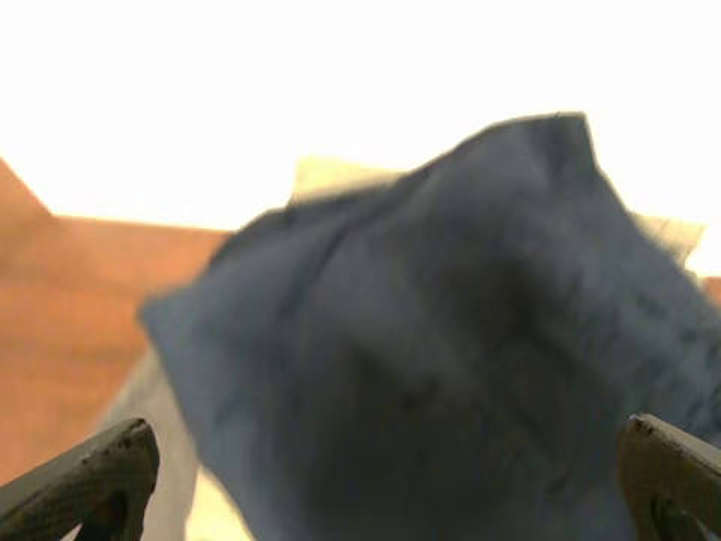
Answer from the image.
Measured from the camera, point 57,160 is 40 centimeters away.
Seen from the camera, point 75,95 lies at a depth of 33 centimeters.
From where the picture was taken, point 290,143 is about 32 centimeters away.
